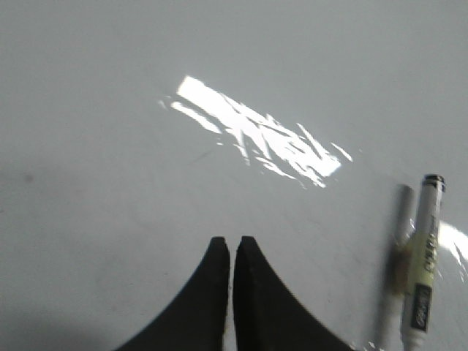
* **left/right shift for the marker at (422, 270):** 5 inches right
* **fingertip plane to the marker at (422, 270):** 4 inches
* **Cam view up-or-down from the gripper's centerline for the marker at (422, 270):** down
